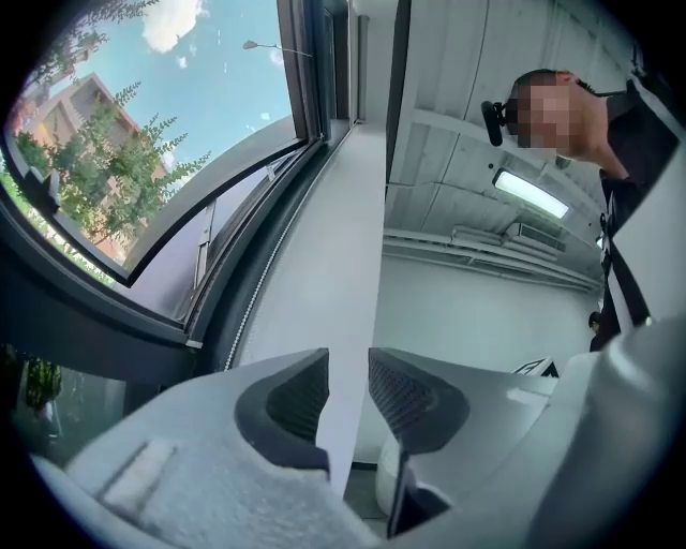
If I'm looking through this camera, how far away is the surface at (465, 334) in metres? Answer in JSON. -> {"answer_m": 1.621}
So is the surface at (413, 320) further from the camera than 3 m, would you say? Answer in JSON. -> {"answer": false}
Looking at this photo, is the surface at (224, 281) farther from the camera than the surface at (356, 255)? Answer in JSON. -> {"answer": false}
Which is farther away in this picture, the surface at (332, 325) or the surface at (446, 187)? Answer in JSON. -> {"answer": "surface at (446, 187)"}
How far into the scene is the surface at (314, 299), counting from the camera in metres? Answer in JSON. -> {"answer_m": 0.291}
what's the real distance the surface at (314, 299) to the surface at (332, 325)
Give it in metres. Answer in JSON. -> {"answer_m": 0.058}
